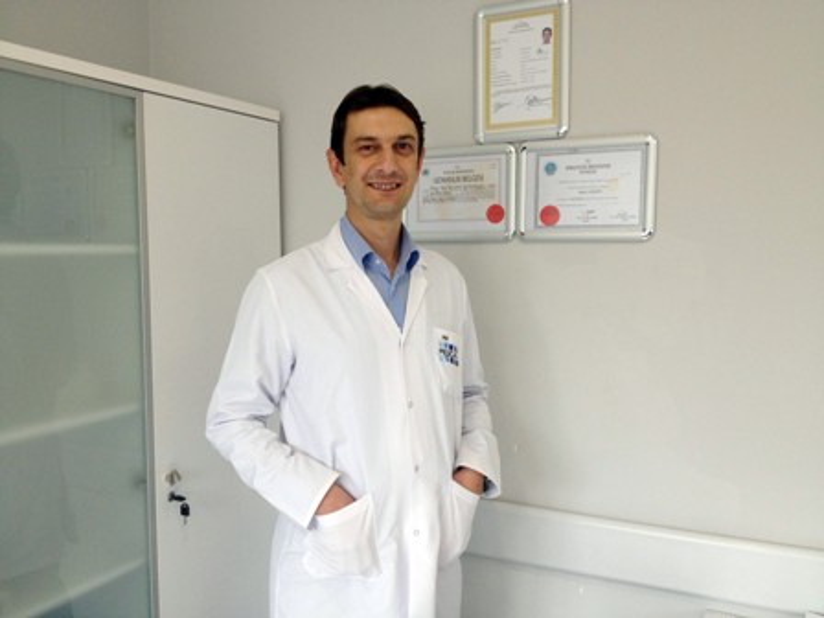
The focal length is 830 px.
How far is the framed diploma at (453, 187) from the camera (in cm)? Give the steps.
Opposite edges: (406, 208), (515, 208)
True size: about 28.1 cm
Apparent size = 515 - 406 = 109 px
Depth = focal length * true size / apparent size = 830 * 28.1 / 109 = 214.0 cm
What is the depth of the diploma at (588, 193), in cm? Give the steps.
Opposite edges: (518, 187), (656, 187)
True size: about 33.0 cm
Apparent size = 656 - 518 = 138 px
Depth = focal length * true size / apparent size = 830 * 33.0 / 138 = 198.5 cm
